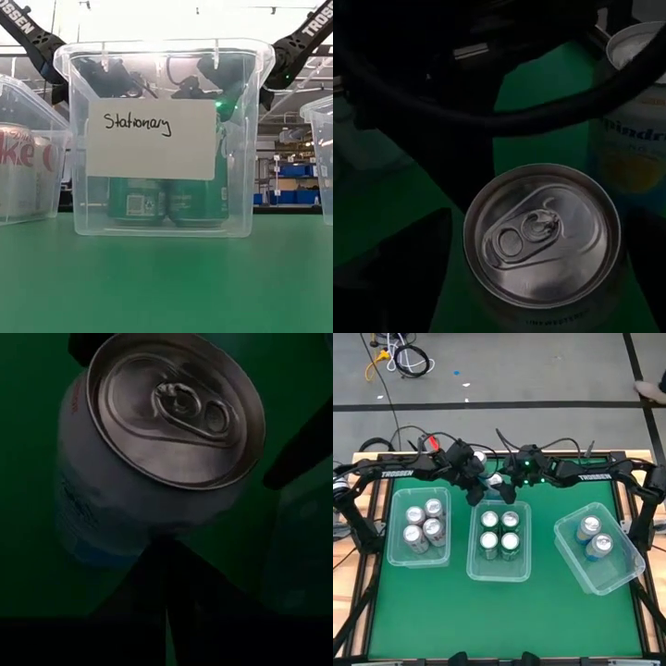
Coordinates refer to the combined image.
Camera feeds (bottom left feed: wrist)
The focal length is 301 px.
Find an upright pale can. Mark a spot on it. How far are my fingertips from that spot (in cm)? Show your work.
Where the fingertips would meet: pixel (160, 555), depth ≈ 11.0 cm
Upright pale can: pixel (152, 453), depth ≈ 8.0 cm
Ahead = object depth - fingertip depth = 8.0 - 11.0 = -3.0 cm
Right of the fingertips ≈ -0.5 cm
Down from the fingertips ≈ -3.2 cm
Straight-line distance = √(ahead² + right² + down²) = √((-3.0)² + (-0.5)² + (-3.2)²) = 4.4 cm
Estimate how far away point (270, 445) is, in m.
0.24
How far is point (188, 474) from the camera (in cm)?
8.1
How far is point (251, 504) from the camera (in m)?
0.22
